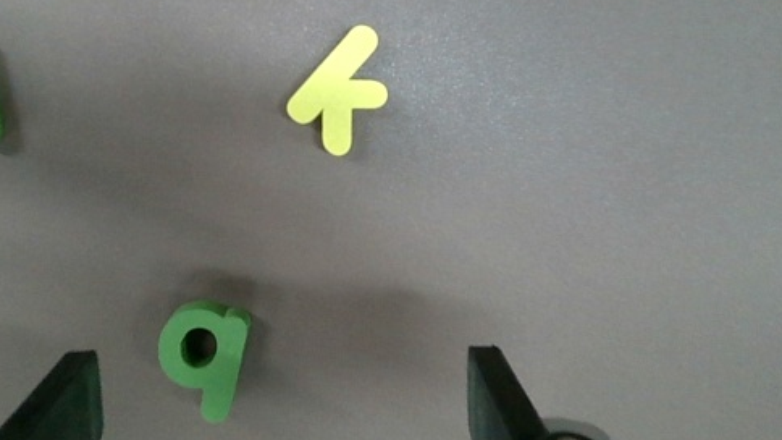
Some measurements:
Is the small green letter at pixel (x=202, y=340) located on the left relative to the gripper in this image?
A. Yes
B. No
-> A
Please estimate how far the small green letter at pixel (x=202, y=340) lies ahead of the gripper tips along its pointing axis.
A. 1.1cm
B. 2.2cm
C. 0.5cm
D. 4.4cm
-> B
